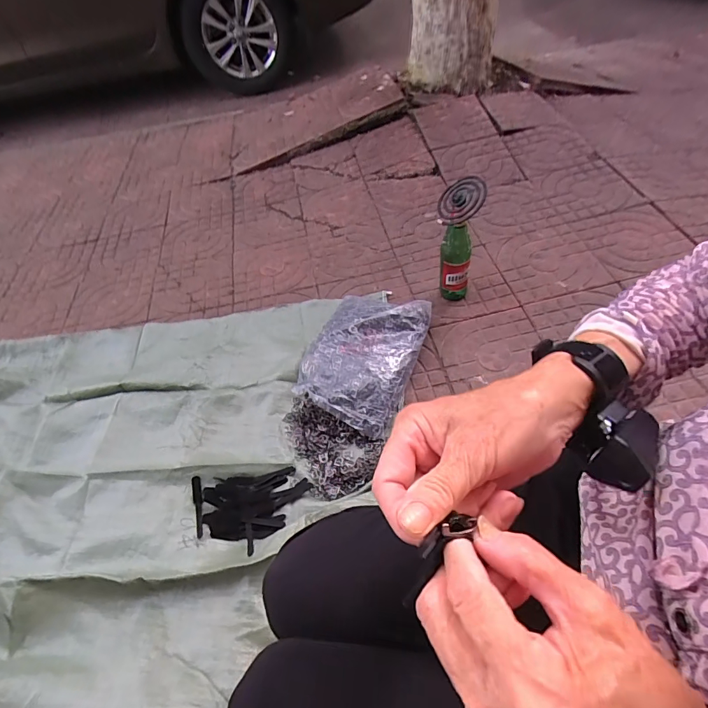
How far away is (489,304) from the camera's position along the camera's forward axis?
39.98 inches

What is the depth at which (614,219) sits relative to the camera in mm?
1144

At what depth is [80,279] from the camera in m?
1.201

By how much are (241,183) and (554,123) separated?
1.160 meters

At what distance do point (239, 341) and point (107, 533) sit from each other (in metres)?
0.482

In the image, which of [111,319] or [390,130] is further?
[390,130]

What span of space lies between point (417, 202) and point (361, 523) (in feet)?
3.712

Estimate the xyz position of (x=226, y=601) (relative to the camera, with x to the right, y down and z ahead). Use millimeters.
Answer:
(-210, 408, 656)

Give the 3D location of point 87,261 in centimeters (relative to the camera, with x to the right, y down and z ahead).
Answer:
(-84.7, -29.4, 126.8)

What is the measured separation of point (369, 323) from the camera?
3.072 ft

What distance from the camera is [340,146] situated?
1450 mm

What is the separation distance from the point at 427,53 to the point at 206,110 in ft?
4.003

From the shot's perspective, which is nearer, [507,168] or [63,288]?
[63,288]

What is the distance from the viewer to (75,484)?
80.9 centimetres

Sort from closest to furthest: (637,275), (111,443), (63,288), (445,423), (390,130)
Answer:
(445,423) < (111,443) < (637,275) < (63,288) < (390,130)

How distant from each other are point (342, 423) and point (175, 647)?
455mm

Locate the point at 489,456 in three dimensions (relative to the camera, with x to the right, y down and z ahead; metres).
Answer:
(0.073, 0.055, 0.214)

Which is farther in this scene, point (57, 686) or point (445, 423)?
point (57, 686)

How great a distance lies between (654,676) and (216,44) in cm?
237.9

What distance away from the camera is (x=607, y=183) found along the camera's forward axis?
122.4cm

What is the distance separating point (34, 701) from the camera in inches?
22.96

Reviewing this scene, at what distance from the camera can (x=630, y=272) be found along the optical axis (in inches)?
40.81

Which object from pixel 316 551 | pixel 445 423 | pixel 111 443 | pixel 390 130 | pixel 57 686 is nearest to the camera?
pixel 445 423
